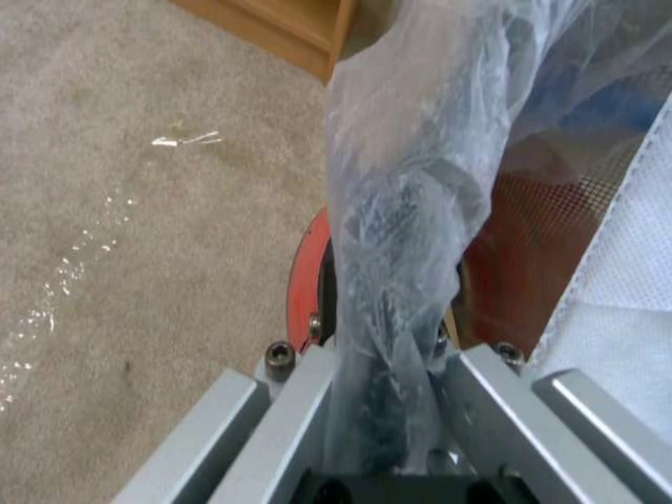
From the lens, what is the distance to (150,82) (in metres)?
0.59

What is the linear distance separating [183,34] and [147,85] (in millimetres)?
129

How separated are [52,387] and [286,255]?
296 mm

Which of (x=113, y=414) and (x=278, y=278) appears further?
(x=278, y=278)

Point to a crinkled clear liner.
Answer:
(406, 174)

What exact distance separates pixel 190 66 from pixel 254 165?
0.677 feet

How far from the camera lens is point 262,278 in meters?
0.49

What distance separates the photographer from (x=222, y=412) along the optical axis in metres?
0.07

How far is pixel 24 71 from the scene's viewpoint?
53.3cm

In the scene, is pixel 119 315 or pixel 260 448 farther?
pixel 119 315

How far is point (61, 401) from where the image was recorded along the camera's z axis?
36.8 cm

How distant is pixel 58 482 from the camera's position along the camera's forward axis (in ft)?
1.11

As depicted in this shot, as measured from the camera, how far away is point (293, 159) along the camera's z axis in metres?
0.60

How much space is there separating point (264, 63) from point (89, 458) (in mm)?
564

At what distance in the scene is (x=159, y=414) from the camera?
38.9 centimetres

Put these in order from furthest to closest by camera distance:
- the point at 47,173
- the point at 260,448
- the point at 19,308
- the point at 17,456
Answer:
the point at 47,173 > the point at 19,308 > the point at 17,456 > the point at 260,448

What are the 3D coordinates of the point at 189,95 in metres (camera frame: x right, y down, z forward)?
(-0.253, -0.201, 0.598)

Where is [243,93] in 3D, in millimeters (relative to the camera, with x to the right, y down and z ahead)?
(-168, -216, 635)
